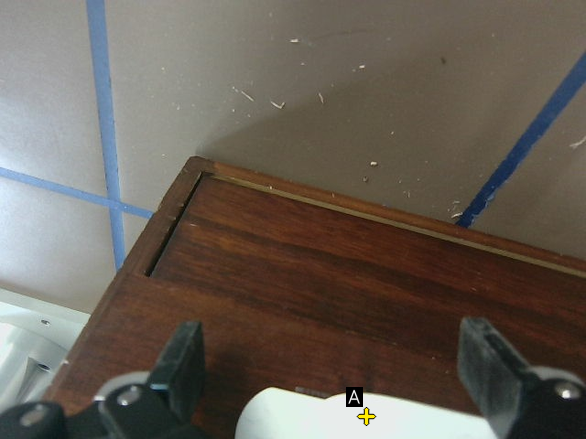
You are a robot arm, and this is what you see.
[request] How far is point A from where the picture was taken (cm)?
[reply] Approximately 18.1 centimeters.
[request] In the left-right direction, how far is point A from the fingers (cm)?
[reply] It comes to 1.6 centimeters to the right.
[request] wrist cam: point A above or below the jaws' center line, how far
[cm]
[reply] Go 4.9 centimeters down.
